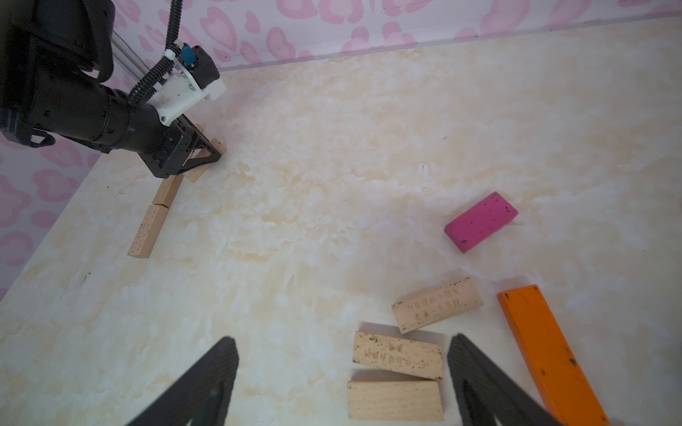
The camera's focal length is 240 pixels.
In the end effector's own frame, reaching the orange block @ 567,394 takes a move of 16.2 cm to the right, 9.5 cm down and 3.7 cm forward.
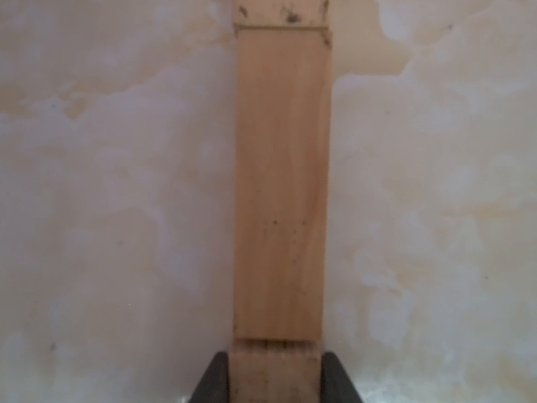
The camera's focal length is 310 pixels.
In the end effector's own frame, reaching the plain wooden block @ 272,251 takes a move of 0.1 cm to the left, 4.1 cm up and 0.0 cm back.
